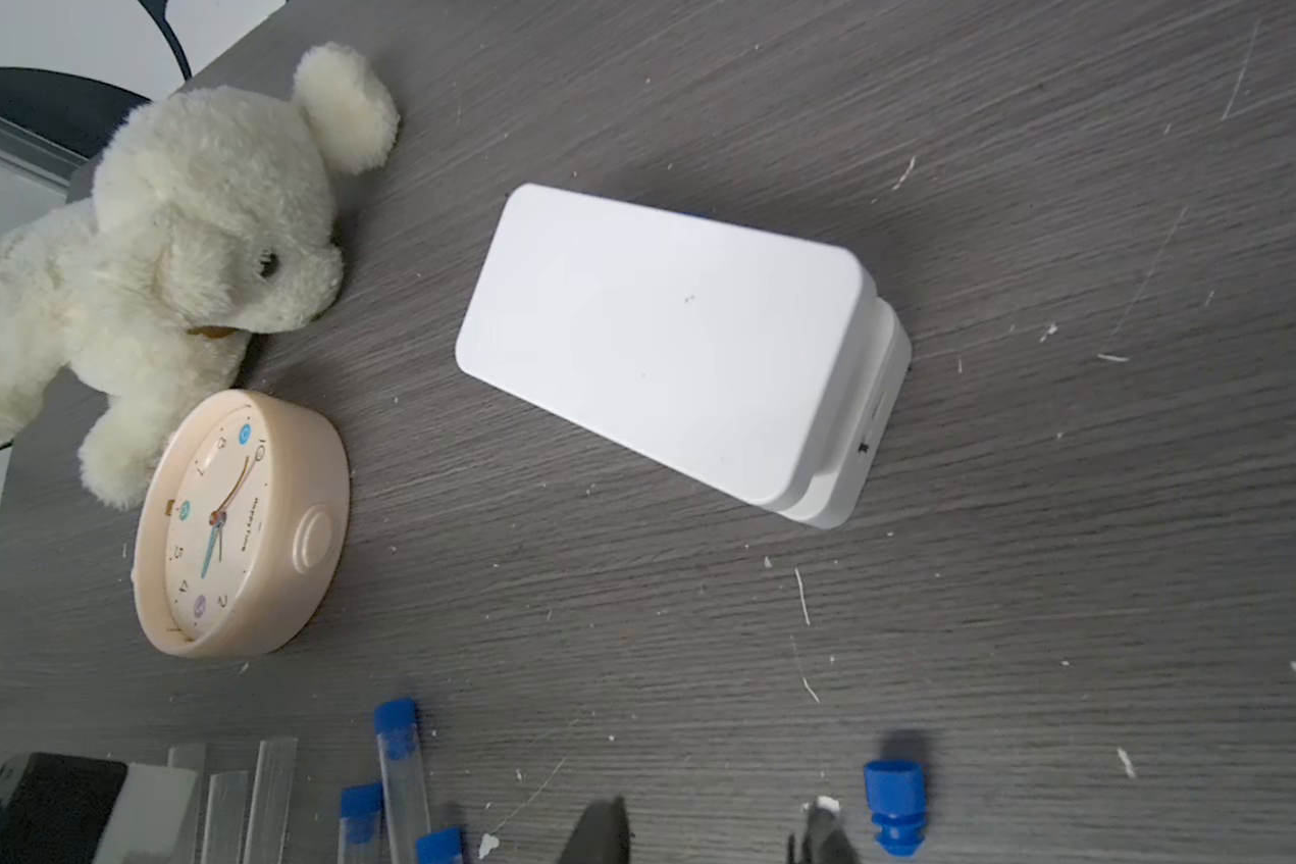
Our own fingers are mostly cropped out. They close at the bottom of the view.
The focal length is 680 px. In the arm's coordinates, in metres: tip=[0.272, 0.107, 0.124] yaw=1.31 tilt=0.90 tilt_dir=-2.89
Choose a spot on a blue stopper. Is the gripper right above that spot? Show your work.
Blue stopper: at (898, 791)
Where the gripper would land: (952, 751)
Gap right in the image ≈ -0.011 m
Gap up in the image ≈ -0.008 m
Image right, in the arm's axes = (cos(yaw), sin(yaw)) = (cos(1.31), sin(1.31)) = (0.258, 0.966)
Image up, in the arm's axes = (-sin(yaw), cos(yaw)) = (-0.966, 0.258)
Move = gap right * image right + gap up * image up = -0.011 * (0.258, 0.966) + (-0.008) * (-0.966, 0.258) = (0.005, -0.013) m
Goal = tip + move = (0.272, 0.107) + (0.005, -0.013) = (0.277, 0.094) m
Distance to move = sqrt(0.005^2 + (-0.013)^2) = 0.014 m
Lined up (within 0.02 m)? 0.014 < 0.02, so yes
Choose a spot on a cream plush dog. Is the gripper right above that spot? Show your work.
Cream plush dog: at (137, 285)
Where the gripper would land: (952, 751)
Gap right in the image ≈ -0.312 m
Gap up in the image ≈ 0.167 m
Image right, in the arm's axes = (cos(yaw), sin(yaw)) = (cos(1.31), sin(1.31)) = (0.258, 0.966)
Image up, in the arm's axes = (-sin(yaw), cos(yaw)) = (-0.966, 0.258)
Move = gap right * image right + gap up * image up = -0.312 * (0.258, 0.966) + 0.167 * (-0.966, 0.258) = (-0.242, -0.258) m
Goal = tip + move = (0.272, 0.107) + (-0.242, -0.258) = (0.030, -0.151) m
Distance to move = sqrt((-0.242)^2 + (-0.258)^2) = 0.354 m
Lined up (within 0.02 m)? 0.354 >= 0.02, so no
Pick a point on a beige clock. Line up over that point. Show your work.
Beige clock: at (239, 545)
Where the gripper would land: (952, 751)
Gap right in the image ≈ -0.311 m
Gap up in the image ≈ 0.068 m
Image right, in the arm's axes = (cos(yaw), sin(yaw)) = (cos(1.31), sin(1.31)) = (0.258, 0.966)
Image up, in the arm's axes = (-sin(yaw), cos(yaw)) = (-0.966, 0.258)
Move = gap right * image right + gap up * image up = -0.311 * (0.258, 0.966) + 0.068 * (-0.966, 0.258) = (-0.146, -0.283) m
Goal = tip + move = (0.272, 0.107) + (-0.146, -0.283) = (0.126, -0.176) m
Distance to move = sqrt((-0.146)^2 + (-0.283)^2) = 0.318 m
Lined up already (within 0.02 m)? 0.318 >= 0.02, so no
